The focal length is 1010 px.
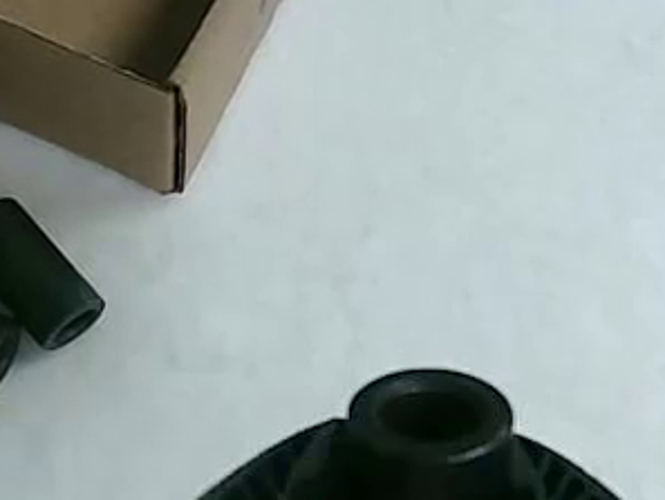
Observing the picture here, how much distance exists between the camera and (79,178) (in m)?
0.270

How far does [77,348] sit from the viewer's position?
0.254 meters

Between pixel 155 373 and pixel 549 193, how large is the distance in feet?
0.393

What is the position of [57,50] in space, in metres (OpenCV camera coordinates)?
(-0.058, -0.042, 0.227)

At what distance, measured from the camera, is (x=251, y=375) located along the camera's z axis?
0.256 metres

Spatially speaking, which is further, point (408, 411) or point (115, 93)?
point (115, 93)

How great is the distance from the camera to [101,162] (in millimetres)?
270

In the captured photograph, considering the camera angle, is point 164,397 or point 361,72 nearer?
point 164,397

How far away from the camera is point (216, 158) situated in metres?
0.278

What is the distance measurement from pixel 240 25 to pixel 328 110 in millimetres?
38

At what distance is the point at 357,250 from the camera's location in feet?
0.896

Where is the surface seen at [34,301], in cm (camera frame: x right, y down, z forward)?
(-6.7, 1.2, 24.2)

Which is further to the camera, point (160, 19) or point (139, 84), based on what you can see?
point (160, 19)

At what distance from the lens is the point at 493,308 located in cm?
27.2

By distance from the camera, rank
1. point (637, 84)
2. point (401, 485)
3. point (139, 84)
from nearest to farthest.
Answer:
point (401, 485) < point (139, 84) < point (637, 84)

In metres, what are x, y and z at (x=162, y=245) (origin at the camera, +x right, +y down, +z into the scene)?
(-0.043, -0.001, 0.266)

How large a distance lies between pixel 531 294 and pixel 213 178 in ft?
0.299

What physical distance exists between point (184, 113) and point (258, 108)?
0.171 ft

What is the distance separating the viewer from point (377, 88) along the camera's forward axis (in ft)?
0.959

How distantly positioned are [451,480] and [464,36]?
209 mm

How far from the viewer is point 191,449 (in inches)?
9.75

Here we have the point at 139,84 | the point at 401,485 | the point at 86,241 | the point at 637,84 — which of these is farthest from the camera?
the point at 637,84

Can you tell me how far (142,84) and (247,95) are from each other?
62 mm
